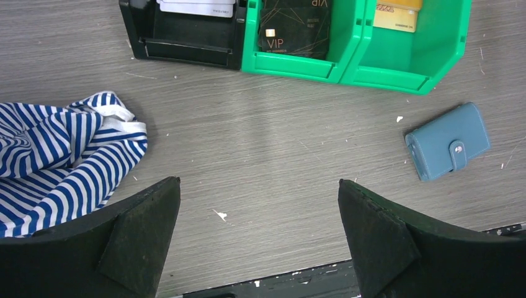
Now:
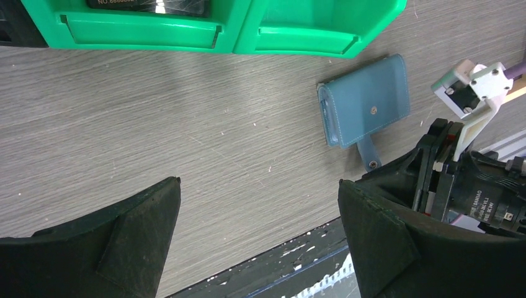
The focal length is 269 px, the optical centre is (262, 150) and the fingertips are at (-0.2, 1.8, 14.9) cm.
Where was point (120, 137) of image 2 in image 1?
[256, 134]
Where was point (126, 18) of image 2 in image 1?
[283, 56]
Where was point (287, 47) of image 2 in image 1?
[376, 82]
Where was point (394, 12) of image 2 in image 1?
[455, 57]
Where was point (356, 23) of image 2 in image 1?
[427, 68]
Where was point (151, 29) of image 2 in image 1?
[294, 63]
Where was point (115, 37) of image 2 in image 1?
[274, 67]
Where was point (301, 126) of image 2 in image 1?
[383, 148]
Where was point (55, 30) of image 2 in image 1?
[249, 60]
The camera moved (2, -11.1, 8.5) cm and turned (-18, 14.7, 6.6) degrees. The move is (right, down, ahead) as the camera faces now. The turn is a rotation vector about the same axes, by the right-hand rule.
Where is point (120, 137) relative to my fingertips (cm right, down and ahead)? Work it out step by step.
Match in image 1: (256, 134)
Lens distortion: small
Without the rotation = (256, 134) rotated by (18, -14.7, -6.6) degrees = (174, 47)
Shift in y = 47 − 137 = -90 px
Pixels from centre = 47 − 150 = -103 px
Depth = (focal length × move down − pixels from centre × move ahead) ÷ shift = (269 × (-11.1) − (-103) × 8.5) ÷ (-90) = (-2985.9 − (-875.5)) ÷ (-90) = -2110.4 ÷ (-90) = 23.4 cm
Right of the camera ≈ -12.5 cm
Down from the camera ≈ -1.2 cm
Offset = (right, down, depth) − fingertips = (-12.5, -1.2, 23.4) − (-0.2, 1.8, 14.9) = (-12.3, -3.0, 8.5) cm
Between the fingers? no
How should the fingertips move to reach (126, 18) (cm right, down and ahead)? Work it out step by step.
Match in image 1: (283, 56)
Lens distortion: small
Without the rotation = (283, 56) rotated by (18, -14.7, -6.6) degrees = (191, -56)
Shift in y = -56 − 18 = -74 px
Pixels from centre = -56 − 150 = -206 px
Depth = (focal length × move down − pixels from centre × move ahead) ÷ shift = (269 × (-11.1) − (-206) × 8.5) ÷ (-74) = (-2985.9 − (-1751)) ÷ (-74) = -1234.9 ÷ (-74) = 16.7 cm
Right of the camera = (x − centre x) × depth ÷ focal length = (126 − 262) × 16.7 ÷ 269 = -8.4 cm
Down from the camera = (y − centre y) × depth ÷ focal length = (18 − 150) × 16.7 ÷ 269 = -8.2 cm
Offset = (right, down, depth) − fingertips = (-8.4, -8.2, 16.7) − (-0.2, 1.8, 14.9) = (-8.2, -10.0, 1.8) cm
Between the fingers? no
